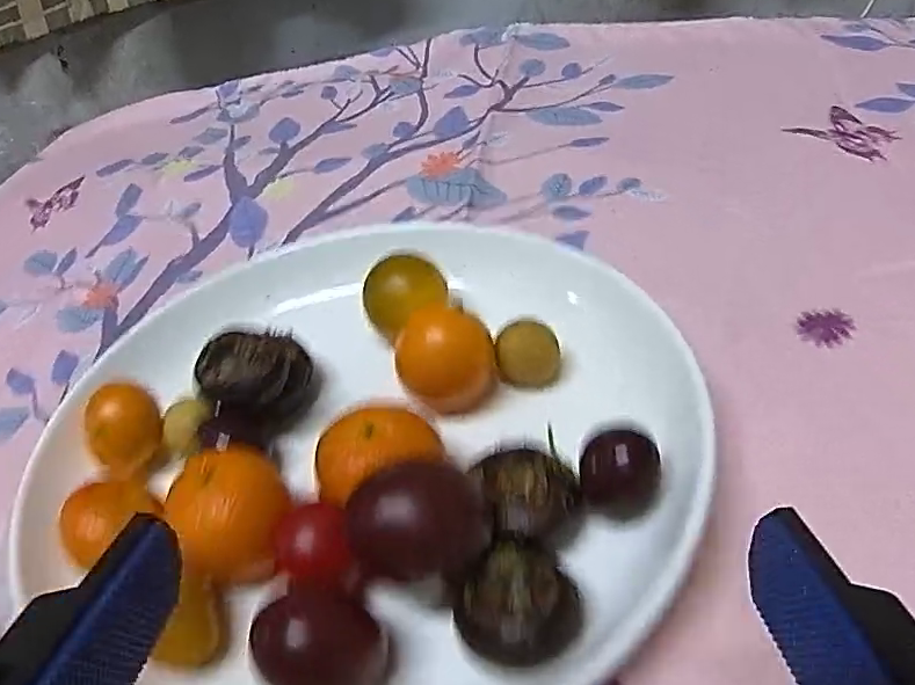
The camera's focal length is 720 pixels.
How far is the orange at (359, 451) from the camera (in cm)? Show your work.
True span: about 4.0 cm
Edges: (316, 471), (427, 421)
Span in pixels = sqrt((427 - 316)^2 + (471 - 421)^2) = 122 px
Distance = focal length * true span / span in pixels = 720 * 4.0 / 122 = 23.6 cm
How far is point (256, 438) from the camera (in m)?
0.268
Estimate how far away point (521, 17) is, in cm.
100.6
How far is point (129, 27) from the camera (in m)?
1.072
